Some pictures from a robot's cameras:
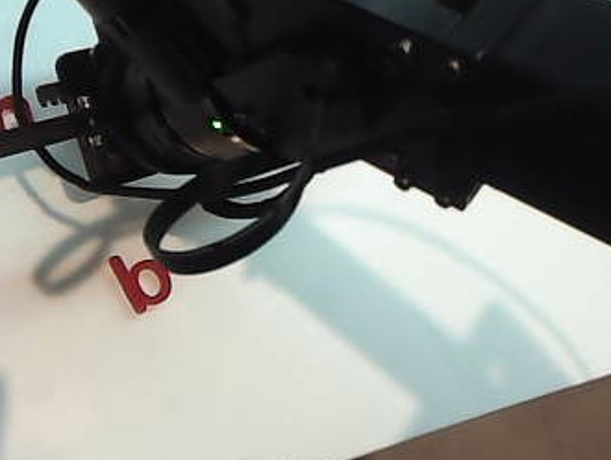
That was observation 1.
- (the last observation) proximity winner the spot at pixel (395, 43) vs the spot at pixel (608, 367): spot at pixel (395, 43)
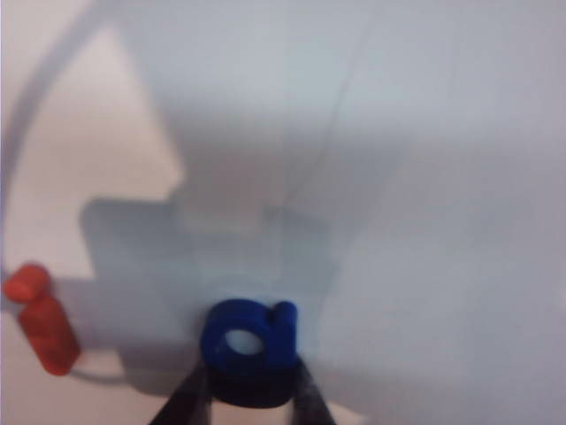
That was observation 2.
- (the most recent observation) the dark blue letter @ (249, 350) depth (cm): 9.8
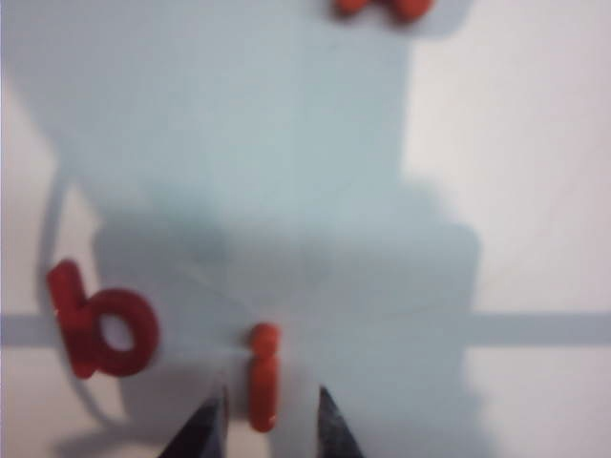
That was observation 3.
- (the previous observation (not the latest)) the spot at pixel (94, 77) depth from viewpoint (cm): 7.4
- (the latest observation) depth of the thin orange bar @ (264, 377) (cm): 12.0
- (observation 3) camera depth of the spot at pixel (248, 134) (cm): 10.0
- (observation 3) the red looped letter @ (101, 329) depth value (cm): 11.6
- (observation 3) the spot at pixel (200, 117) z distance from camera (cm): 9.8
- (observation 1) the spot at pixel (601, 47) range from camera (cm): 19.4
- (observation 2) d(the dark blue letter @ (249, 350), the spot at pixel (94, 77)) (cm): 6.8
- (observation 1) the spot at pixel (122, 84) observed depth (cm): 33.0
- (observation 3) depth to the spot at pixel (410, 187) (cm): 10.6
